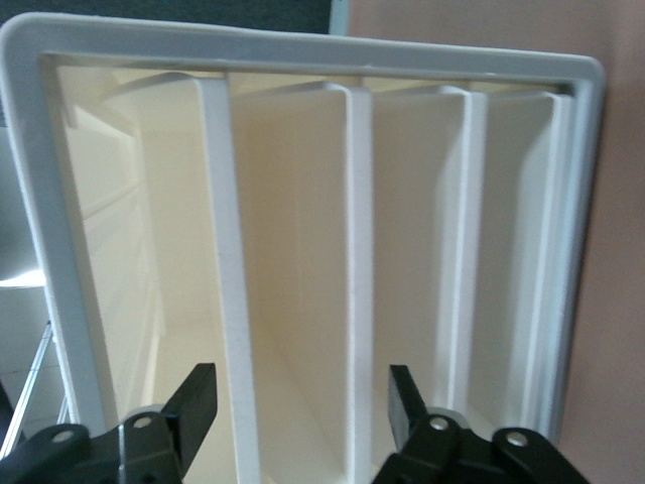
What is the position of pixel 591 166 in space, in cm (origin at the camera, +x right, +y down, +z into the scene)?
(16.3, -4.9, 23.7)

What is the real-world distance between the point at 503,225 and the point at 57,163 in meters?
0.256

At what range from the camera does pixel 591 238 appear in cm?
24.4

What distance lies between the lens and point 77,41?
13.4 cm

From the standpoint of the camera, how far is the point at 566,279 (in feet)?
0.823

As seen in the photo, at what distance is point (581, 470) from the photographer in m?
0.264

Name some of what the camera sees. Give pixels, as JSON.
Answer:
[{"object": "uppermost drawer", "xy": [141, 253]}]

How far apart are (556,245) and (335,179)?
0.155 m

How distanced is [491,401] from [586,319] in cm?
10.1

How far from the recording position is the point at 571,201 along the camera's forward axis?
0.241 m

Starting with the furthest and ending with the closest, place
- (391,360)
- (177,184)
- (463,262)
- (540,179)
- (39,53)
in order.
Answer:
(177,184)
(391,360)
(540,179)
(463,262)
(39,53)

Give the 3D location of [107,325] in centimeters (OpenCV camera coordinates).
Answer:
(-10.3, 3.7, 18.3)

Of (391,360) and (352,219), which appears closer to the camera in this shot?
(352,219)

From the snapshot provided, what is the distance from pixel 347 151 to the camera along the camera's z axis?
7.18 inches

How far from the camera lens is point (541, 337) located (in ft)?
0.866

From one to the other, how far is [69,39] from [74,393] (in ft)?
0.436

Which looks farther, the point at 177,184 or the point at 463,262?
the point at 177,184

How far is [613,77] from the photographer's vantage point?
225 mm
